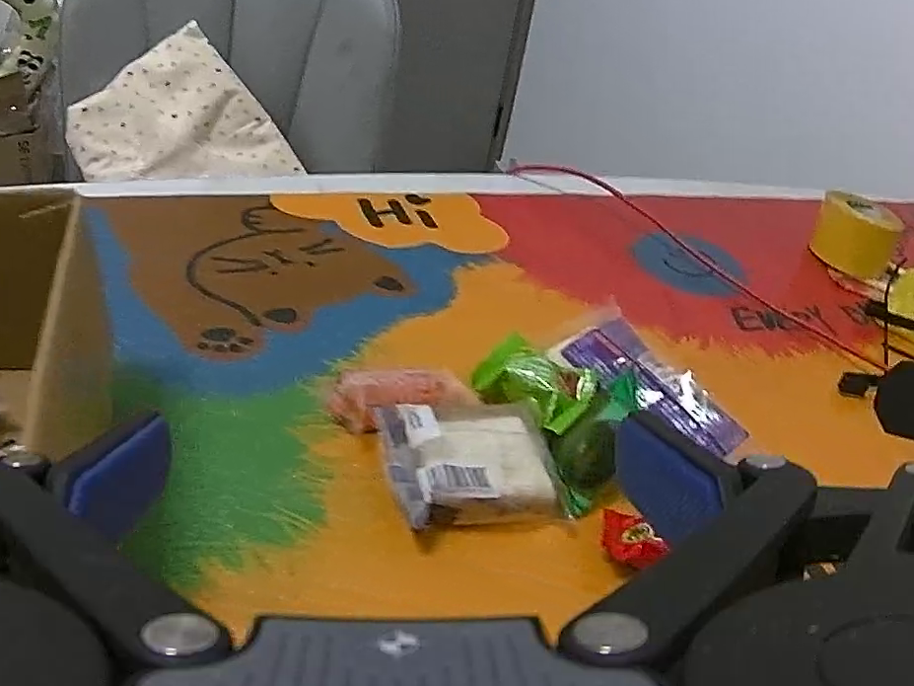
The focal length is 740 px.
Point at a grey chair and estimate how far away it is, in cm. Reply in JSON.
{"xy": [235, 30], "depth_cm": 101.4}
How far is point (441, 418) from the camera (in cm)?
31.1
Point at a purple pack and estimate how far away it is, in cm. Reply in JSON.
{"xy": [651, 375], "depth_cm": 34.8}
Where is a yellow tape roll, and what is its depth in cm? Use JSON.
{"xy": [854, 233], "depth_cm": 53.6}
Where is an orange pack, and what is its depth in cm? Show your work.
Position in the image: (397, 394)
Opposite edges: (326, 403), (474, 397)
Size in the image = √((474 - 326)² + (403 - 397)²) = 148 px
Real size ≈ 7.2 cm
Distance = focal length × real size / size in the image = 740 × 7.2 / 148 = 36.0 cm
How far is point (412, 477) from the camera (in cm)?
28.8
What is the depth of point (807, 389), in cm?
40.7
